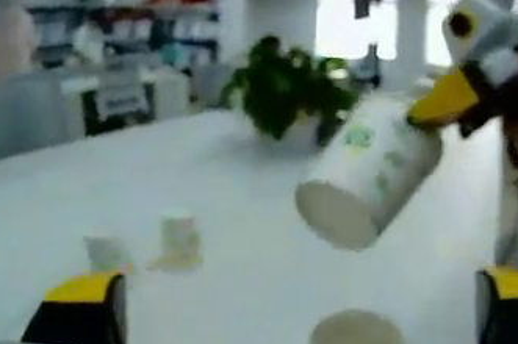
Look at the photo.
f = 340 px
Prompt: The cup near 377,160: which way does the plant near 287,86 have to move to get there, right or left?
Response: right

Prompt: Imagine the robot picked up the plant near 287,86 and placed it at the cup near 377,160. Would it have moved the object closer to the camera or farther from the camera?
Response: closer

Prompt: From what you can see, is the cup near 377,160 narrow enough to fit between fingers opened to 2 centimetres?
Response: no

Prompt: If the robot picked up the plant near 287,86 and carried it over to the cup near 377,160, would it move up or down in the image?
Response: down

